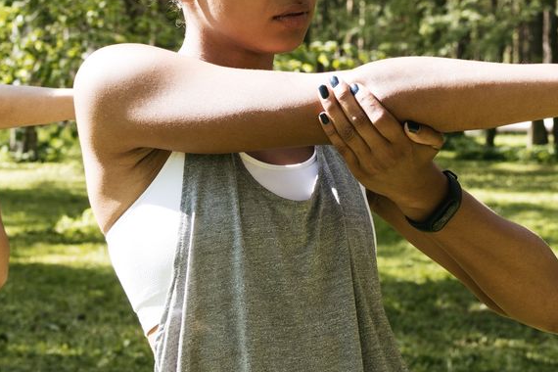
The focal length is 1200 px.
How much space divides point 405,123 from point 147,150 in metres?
0.37

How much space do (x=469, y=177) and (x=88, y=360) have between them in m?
14.0

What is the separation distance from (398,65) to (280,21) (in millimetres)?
239

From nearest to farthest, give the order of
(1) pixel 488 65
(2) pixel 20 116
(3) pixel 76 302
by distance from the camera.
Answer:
(1) pixel 488 65
(2) pixel 20 116
(3) pixel 76 302

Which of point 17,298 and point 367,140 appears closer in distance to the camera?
point 367,140

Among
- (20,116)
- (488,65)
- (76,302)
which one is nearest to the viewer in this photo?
(488,65)

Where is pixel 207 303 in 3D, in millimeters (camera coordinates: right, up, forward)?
(-96, -157, 1602)

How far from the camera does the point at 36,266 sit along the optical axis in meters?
10.6

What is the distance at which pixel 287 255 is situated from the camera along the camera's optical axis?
5.29 feet

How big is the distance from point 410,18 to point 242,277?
81.9 ft

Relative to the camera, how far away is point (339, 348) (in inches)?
64.7

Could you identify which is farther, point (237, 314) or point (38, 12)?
point (38, 12)

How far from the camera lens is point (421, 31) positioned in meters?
25.9

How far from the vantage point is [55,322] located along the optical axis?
8255mm

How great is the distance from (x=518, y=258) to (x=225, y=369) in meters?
0.45

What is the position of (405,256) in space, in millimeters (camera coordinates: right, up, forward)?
(1203, -673, 11397)

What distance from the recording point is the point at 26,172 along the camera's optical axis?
21299 millimetres

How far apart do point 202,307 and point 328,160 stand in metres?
0.30

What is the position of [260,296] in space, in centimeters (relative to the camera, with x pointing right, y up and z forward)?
(-2, -15, 160)

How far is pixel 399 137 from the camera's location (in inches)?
60.0

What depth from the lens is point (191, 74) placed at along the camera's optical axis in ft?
5.28

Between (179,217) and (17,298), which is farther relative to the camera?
(17,298)

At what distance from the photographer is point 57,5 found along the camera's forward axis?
9573 millimetres
